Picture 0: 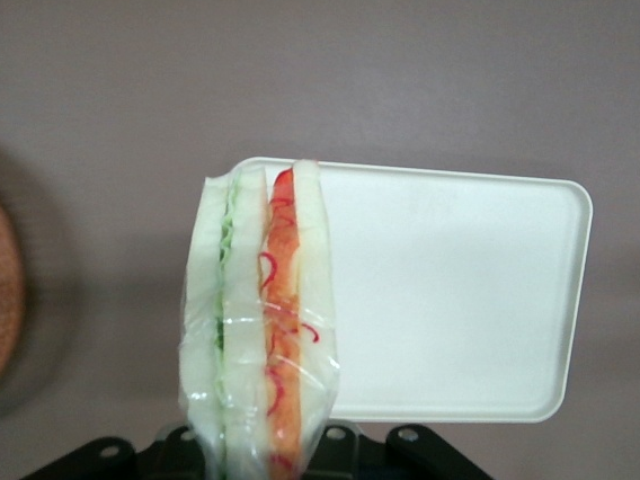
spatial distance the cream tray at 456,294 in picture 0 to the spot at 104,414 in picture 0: 38.7 cm
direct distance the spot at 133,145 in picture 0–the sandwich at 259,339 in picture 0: 35.8 cm
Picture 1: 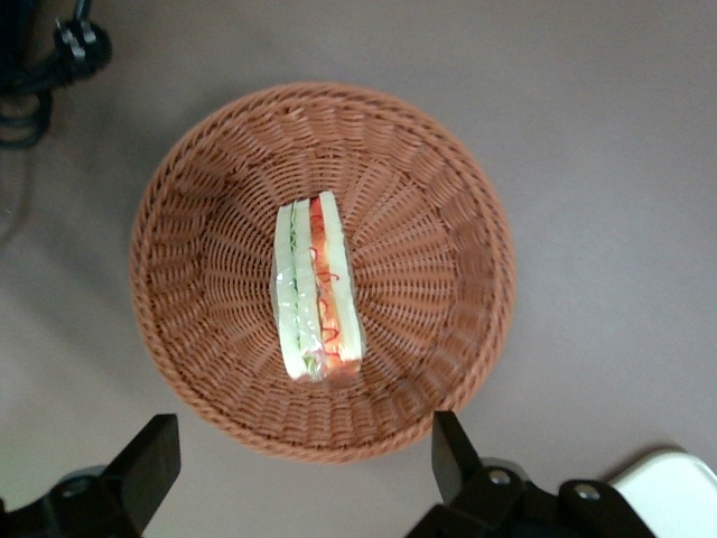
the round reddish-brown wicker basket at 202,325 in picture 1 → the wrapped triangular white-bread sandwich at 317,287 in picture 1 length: 13.3 cm
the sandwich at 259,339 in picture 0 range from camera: 11.8 cm
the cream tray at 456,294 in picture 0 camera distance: 46.2 cm
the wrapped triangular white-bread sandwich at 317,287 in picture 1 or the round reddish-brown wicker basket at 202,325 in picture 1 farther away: the round reddish-brown wicker basket
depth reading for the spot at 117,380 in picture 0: 43.6 cm
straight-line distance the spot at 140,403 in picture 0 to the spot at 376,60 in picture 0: 42.0 cm
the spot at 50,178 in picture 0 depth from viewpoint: 41.0 cm
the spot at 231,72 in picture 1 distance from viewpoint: 35.5 cm
